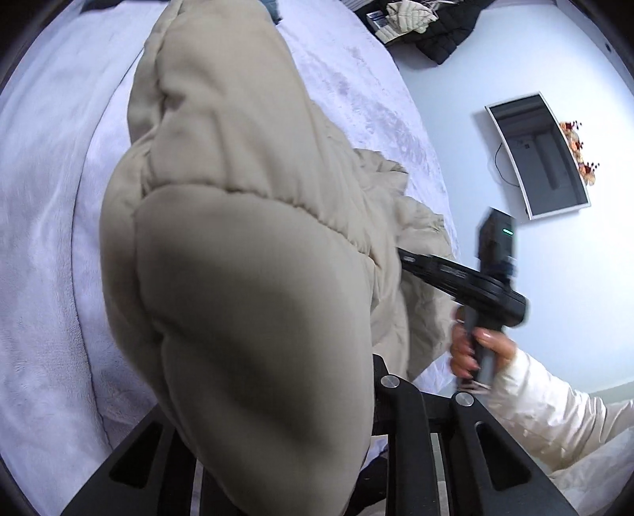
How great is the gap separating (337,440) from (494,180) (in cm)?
157.1

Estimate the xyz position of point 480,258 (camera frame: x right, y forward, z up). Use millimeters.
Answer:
(205, 258, 1)

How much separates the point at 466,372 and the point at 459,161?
146.5 cm

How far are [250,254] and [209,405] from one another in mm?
34

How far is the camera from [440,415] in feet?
0.19

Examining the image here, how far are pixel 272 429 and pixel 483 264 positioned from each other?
29.6 cm

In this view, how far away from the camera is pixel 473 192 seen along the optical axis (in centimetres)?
122.1

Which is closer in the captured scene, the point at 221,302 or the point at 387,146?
the point at 221,302

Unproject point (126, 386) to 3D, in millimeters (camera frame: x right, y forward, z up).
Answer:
(-151, 129, -98)

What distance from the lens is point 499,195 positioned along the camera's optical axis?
3.604 ft

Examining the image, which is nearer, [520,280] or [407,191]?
[407,191]

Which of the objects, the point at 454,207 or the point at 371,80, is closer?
the point at 371,80

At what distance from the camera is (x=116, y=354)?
13.0 centimetres

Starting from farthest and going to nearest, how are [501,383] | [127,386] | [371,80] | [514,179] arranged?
[514,179]
[371,80]
[501,383]
[127,386]

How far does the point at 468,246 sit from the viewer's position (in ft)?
4.14

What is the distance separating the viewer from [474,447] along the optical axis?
40 millimetres

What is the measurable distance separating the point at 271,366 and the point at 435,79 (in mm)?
2028

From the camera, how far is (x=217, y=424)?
4.1 cm

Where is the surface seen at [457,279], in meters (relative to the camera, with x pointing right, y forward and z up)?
(0.144, 0.222, -0.021)

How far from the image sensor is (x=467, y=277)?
218 millimetres

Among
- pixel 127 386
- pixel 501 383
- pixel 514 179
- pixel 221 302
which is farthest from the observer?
pixel 514 179

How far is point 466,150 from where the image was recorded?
121.9 centimetres

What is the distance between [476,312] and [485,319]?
14 millimetres
